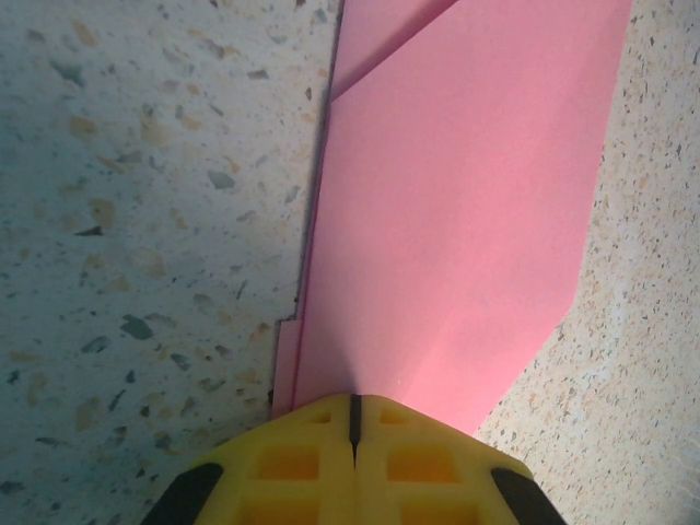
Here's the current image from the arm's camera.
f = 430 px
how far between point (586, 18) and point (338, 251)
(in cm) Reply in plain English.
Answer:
Between point (586, 18) and point (338, 251), the distance is 9.2 centimeters.
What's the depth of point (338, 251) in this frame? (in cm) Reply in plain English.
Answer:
In camera coordinates, point (338, 251) has a depth of 8.1 centimeters.
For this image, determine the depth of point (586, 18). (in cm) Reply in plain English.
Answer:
Measured from the camera, point (586, 18) is 10.9 centimeters away.
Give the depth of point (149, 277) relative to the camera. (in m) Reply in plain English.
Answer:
Point (149, 277) has a depth from the camera of 0.065 meters.
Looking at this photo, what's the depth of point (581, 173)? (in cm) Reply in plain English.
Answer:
From the viewpoint of this photo, point (581, 173) is 12.5 centimeters away.
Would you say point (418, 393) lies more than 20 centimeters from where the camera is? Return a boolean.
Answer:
false
